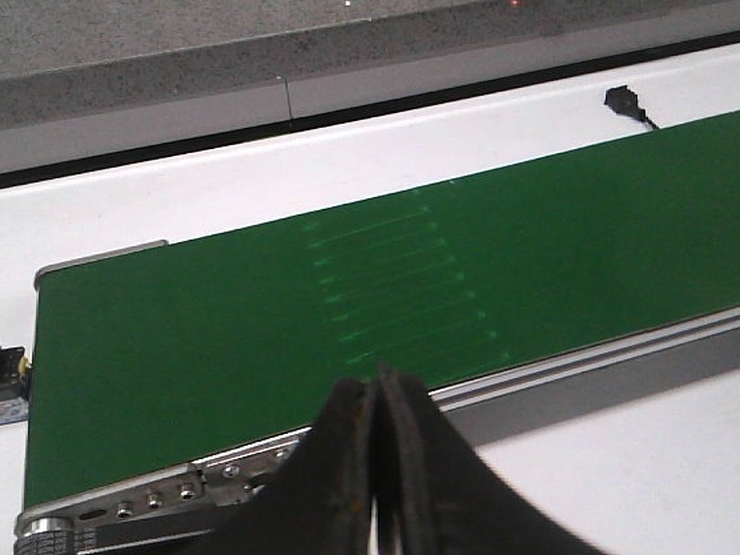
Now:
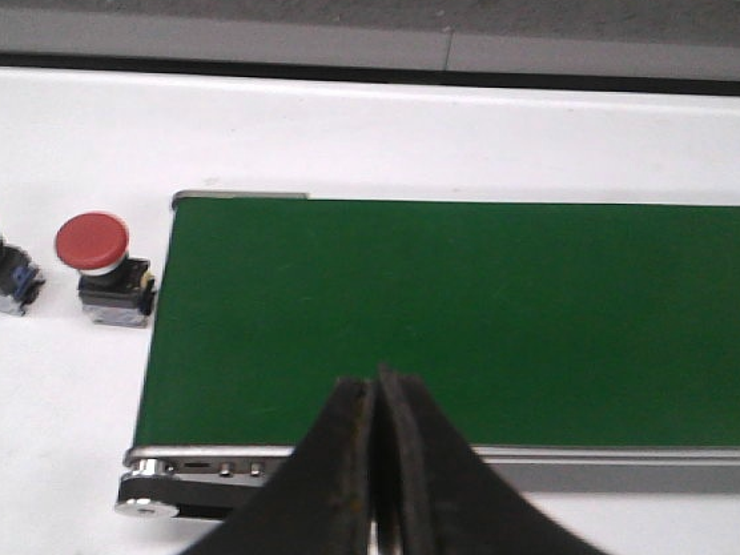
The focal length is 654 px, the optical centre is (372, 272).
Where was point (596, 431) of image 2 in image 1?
[476, 371]
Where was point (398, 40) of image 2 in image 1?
[238, 100]
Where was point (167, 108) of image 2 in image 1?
[30, 213]
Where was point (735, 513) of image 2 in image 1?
[638, 423]
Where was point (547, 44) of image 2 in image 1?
[372, 73]
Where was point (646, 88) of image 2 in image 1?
[473, 93]
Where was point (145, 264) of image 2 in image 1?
[20, 351]
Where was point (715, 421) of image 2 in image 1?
[579, 333]
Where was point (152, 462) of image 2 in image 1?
[45, 521]
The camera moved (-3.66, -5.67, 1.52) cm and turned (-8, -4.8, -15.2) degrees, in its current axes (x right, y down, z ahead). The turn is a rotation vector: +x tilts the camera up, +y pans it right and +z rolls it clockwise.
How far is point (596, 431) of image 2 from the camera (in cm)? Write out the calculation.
Match in image 1: (476, 371)
Lens distortion: small
Without the rotation = (476, 371) rotated by (8, 4.8, 15.2) degrees = (513, 312)
Disparity in y = 312 - 431 = -119 px
Pixels from centre = 312 - 272 = 40 px
Depth = (focal length * move down - pixels from centre * move ahead) / disparity = (654 * (-5.67) - 40 * 1.52) / (-119) = (-3708.18 - 60.8) / (-119) = -3768.98 / (-119) = 31.7 cm
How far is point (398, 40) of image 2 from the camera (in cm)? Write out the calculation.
Match in image 1: (238, 100)
Lens distortion: small
Without the rotation = (238, 100) rotated by (8, 4.8, 15.2) degrees = (352, -22)
Disparity in y = -22 - 40 = -62 px
Pixels from centre = -22 - 272 = -294 px
Depth = (focal length * move down - pixels from centre * move ahead) / disparity = (654 * (-5.67) - (-294) * 1.52) / (-62) = (-3708.18 - (-446.88)) / (-62) = -3261.3 / (-62) = 52.6 cm
